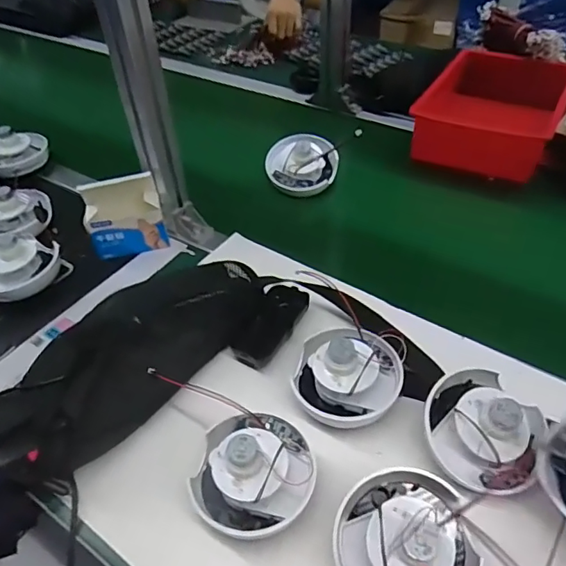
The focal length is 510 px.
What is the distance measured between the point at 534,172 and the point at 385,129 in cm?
23.7

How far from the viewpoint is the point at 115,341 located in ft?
1.66

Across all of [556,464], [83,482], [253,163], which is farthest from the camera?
[253,163]

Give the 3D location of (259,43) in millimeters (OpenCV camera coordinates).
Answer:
(-53, -545, 1181)

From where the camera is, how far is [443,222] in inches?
33.49

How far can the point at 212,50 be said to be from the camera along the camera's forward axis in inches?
48.13

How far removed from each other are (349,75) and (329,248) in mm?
359

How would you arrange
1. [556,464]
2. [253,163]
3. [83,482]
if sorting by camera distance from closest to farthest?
[556,464] < [83,482] < [253,163]

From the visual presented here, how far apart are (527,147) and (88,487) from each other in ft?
2.36

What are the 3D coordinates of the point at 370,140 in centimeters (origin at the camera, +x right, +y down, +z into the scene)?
(14.1, -23.1, 83.5)

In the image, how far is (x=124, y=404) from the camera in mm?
488

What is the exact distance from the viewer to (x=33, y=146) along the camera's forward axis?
34.30 inches

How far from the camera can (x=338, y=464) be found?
0.45 metres

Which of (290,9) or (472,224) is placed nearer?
(472,224)

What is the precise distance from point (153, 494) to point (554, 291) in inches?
25.38

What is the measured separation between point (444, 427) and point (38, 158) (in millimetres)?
770

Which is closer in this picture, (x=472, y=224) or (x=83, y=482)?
(x=83, y=482)

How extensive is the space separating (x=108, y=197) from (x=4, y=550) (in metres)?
0.41

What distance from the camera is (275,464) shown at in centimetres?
42.3

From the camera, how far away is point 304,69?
1.09 m

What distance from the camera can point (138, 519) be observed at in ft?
1.49

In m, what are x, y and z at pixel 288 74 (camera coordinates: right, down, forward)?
(0.012, -0.444, 1.104)

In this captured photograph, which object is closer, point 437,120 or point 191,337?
point 191,337
